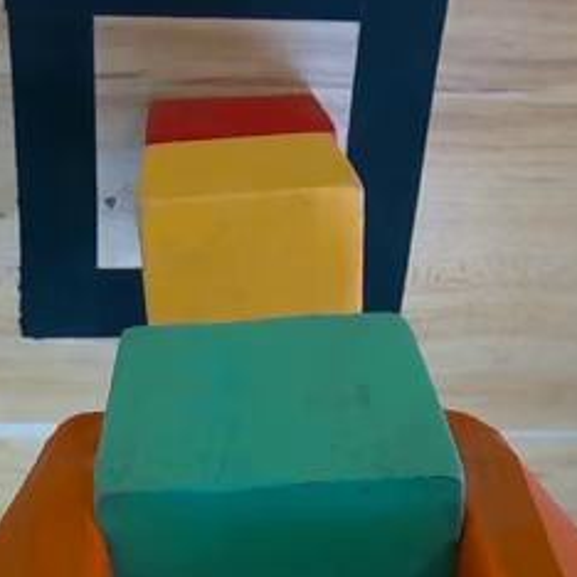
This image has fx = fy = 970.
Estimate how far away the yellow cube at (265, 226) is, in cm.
16.8
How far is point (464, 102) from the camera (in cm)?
23.8
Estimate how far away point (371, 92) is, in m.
0.236
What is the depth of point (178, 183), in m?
0.171
